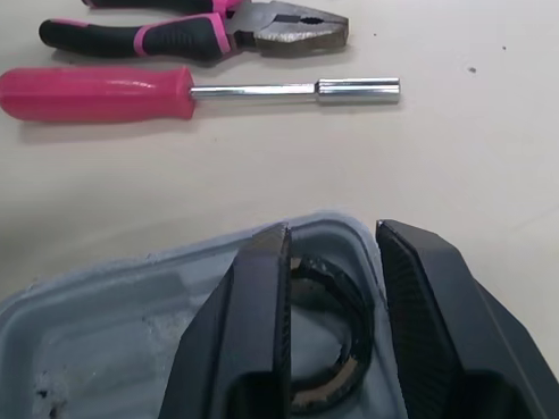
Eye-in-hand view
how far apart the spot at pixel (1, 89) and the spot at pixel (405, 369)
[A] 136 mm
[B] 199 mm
B
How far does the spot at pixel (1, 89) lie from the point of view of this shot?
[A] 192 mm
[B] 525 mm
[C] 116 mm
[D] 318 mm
A
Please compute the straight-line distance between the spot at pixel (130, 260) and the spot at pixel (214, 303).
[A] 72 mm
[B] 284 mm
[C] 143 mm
A
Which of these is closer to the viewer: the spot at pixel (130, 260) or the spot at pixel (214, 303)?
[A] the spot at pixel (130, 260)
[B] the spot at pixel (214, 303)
B
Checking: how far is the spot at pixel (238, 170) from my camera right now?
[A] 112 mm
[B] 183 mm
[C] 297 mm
B
